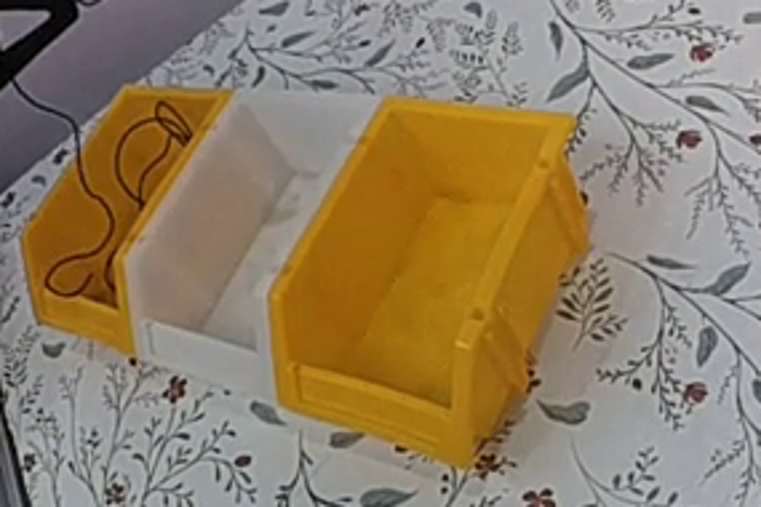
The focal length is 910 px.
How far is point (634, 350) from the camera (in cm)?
46.0
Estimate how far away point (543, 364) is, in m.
0.475
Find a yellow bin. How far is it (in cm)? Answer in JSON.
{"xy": [439, 246], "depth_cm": 53.7}
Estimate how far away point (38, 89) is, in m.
0.792
